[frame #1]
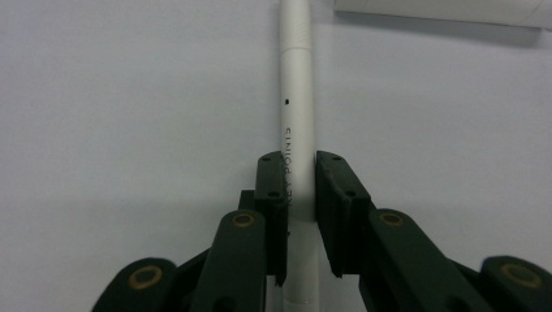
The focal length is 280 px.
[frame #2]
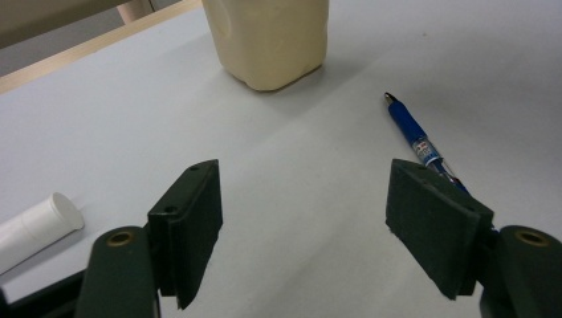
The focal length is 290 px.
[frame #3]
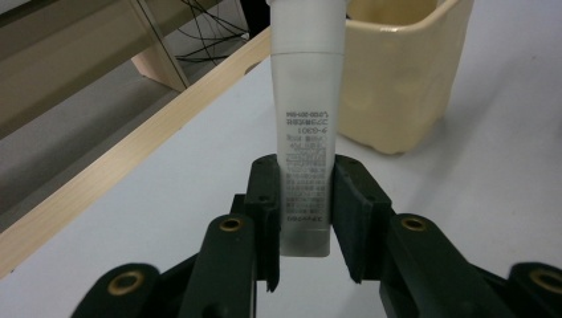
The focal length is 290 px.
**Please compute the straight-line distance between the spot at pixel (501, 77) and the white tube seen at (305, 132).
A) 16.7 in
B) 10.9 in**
B) 10.9 in

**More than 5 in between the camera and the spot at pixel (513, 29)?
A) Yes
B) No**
A) Yes

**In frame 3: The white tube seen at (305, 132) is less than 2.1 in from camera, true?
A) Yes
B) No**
B) No

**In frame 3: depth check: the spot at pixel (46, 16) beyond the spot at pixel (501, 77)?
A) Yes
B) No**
A) Yes

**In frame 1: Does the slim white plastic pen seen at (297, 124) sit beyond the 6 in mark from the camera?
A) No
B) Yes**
A) No

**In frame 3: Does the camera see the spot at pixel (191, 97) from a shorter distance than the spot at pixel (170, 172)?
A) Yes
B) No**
B) No

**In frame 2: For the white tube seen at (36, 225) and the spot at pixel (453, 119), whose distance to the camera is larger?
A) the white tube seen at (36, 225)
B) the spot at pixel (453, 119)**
B) the spot at pixel (453, 119)

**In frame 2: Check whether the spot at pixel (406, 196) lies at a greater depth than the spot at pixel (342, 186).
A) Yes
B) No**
B) No

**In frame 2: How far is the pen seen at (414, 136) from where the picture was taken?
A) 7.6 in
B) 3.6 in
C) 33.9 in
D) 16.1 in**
A) 7.6 in

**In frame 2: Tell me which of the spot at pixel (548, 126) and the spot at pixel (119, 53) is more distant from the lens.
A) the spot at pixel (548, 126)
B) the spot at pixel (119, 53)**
B) the spot at pixel (119, 53)

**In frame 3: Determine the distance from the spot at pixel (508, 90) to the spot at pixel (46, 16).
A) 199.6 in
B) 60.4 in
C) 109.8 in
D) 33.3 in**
B) 60.4 in

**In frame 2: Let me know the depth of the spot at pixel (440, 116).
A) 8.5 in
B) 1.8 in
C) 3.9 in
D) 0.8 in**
A) 8.5 in

